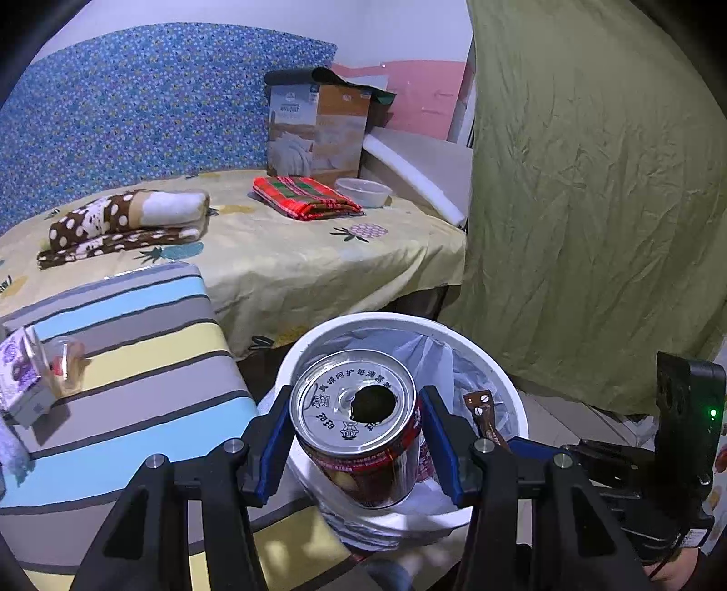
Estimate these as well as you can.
<question>Find the distance between the striped cushioned stool located at (136, 364) and the camera.
A) 19.7 cm B) 12.4 cm</question>
<answer>A)</answer>
<question>Depth estimate for point (478, 257), please.
A) 194.3 cm B) 92.9 cm</question>
<answer>B)</answer>
<question>Figure out whether the sachet located at (486, 418) or the bed located at (296, 273) is nearer the camera.
A) the bed B) the sachet</question>
<answer>B)</answer>
